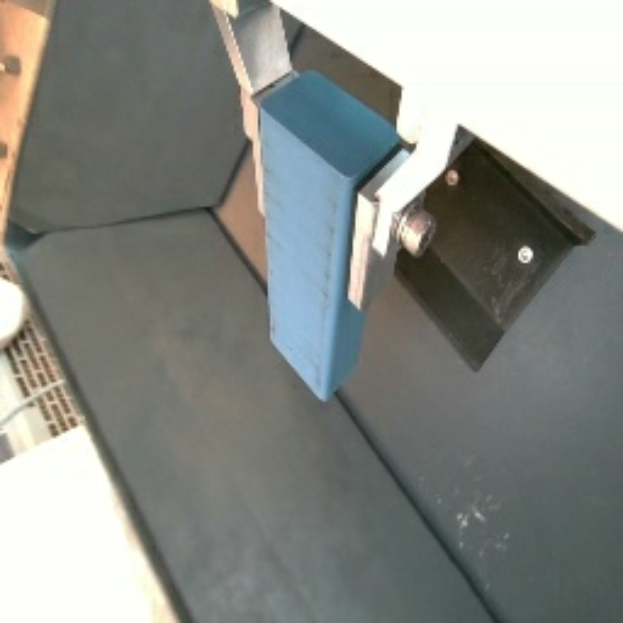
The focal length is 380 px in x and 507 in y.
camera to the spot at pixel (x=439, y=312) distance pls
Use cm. 31.7 cm.
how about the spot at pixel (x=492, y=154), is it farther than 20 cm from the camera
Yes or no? Yes.
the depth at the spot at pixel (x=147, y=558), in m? 0.346 m.
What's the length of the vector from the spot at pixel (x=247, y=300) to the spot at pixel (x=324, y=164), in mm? 329 mm.
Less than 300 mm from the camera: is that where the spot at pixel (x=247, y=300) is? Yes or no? No.
